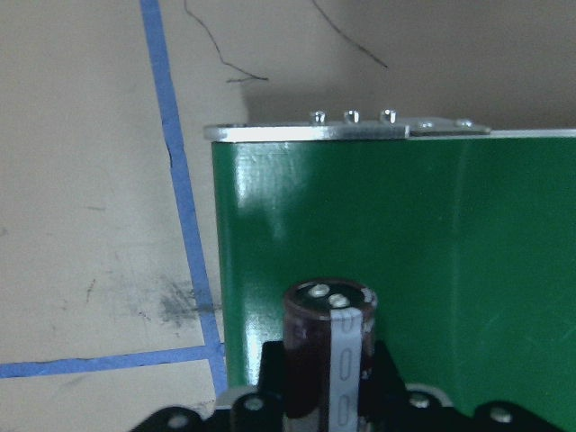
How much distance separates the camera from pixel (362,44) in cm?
22.2 centimeters
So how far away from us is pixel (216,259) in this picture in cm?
25.4 centimeters
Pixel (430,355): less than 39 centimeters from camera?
yep
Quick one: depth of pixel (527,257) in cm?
18.0 centimeters
